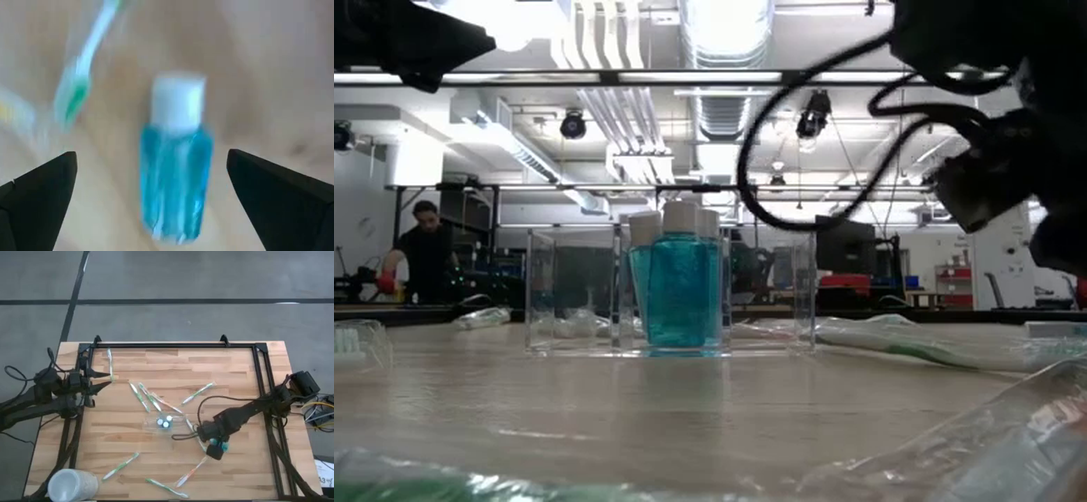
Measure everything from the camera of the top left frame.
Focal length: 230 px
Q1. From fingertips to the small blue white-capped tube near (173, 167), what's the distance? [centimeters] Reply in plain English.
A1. The distance from the fingertips to the small blue white-capped tube near (173, 167) is 1.2 centimeters.

